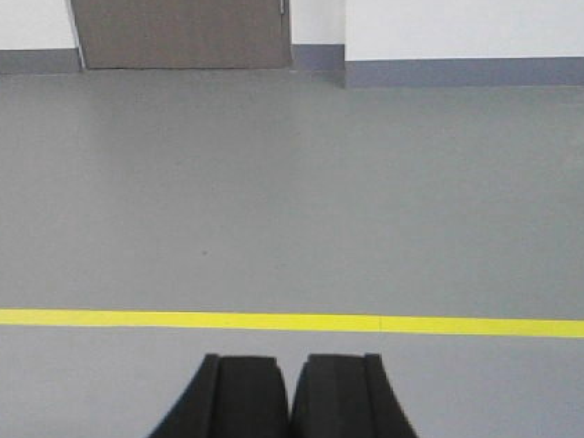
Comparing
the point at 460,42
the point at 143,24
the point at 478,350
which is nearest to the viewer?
the point at 478,350

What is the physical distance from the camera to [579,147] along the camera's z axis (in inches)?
83.19

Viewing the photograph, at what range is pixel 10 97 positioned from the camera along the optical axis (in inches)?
109.45

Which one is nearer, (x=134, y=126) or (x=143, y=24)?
(x=134, y=126)

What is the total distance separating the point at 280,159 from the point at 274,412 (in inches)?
81.10

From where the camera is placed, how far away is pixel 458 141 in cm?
220.1

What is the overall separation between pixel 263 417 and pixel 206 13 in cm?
287.4

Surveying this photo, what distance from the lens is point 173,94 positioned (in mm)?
2716

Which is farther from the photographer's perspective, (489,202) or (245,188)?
(245,188)

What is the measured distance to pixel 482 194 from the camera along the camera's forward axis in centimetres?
190.4

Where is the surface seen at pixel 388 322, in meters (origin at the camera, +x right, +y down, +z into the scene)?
(0.206, 0.223, 1.465)

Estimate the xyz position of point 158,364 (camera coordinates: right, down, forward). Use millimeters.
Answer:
(-272, 296, 1396)

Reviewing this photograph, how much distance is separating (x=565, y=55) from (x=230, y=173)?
1.332 meters

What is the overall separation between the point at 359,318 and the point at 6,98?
6.433 ft

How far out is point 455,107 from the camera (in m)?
2.436

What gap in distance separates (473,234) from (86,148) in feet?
4.330

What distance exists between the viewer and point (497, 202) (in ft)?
6.110

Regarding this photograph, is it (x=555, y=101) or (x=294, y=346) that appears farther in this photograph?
(x=555, y=101)

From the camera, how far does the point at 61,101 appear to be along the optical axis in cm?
271.4

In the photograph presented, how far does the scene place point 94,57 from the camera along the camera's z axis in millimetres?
2980

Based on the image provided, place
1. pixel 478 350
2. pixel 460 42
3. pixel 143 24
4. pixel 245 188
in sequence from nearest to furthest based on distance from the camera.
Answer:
1. pixel 478 350
2. pixel 245 188
3. pixel 460 42
4. pixel 143 24

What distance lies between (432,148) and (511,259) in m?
0.625

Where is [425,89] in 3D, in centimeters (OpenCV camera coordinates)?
(50.4, -49.1, 259.7)
